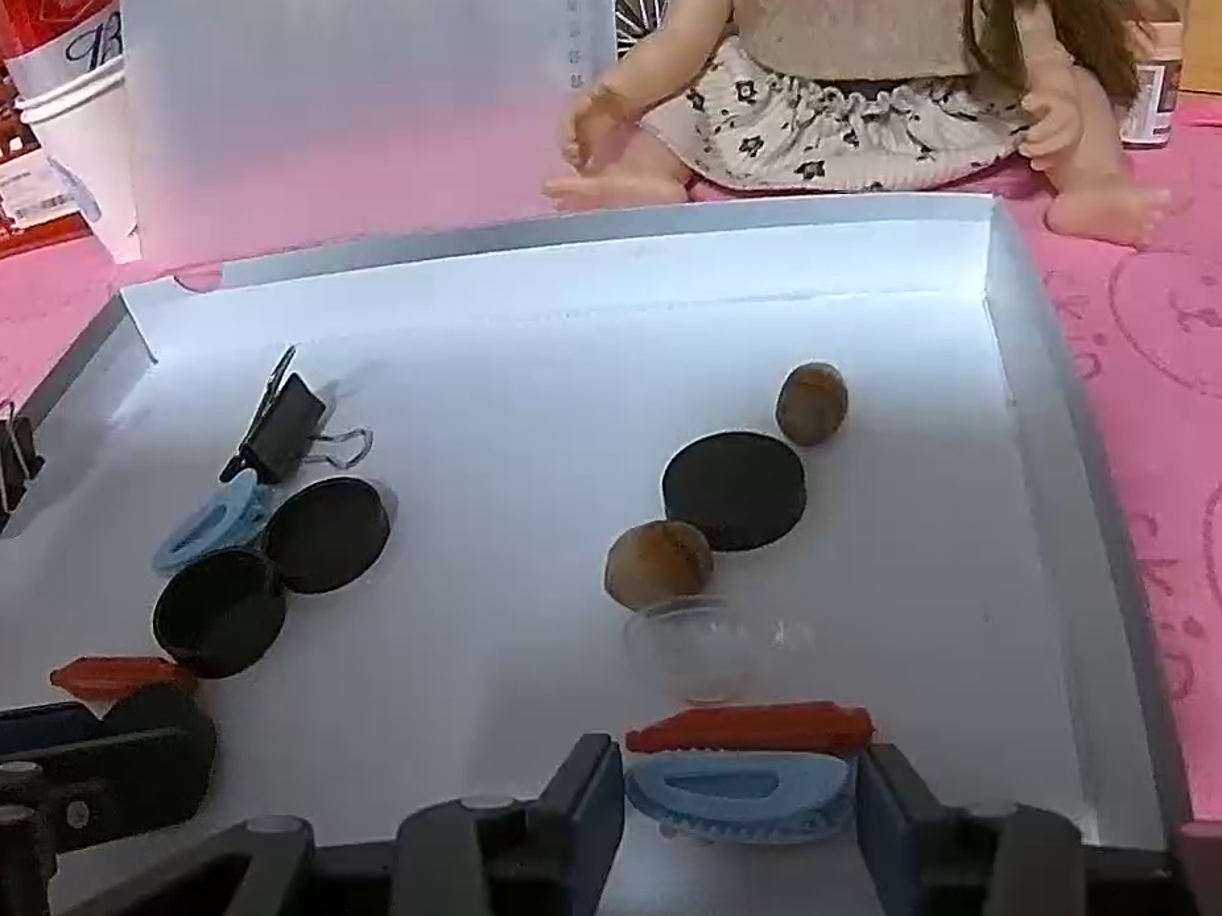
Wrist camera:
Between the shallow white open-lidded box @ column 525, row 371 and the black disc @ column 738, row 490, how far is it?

It comes to 0.084 metres.

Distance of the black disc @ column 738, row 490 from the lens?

It's 0.226 metres away.

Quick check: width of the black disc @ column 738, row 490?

It measures about 0.033 metres.

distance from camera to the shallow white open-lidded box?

About 0.273 metres from the camera.

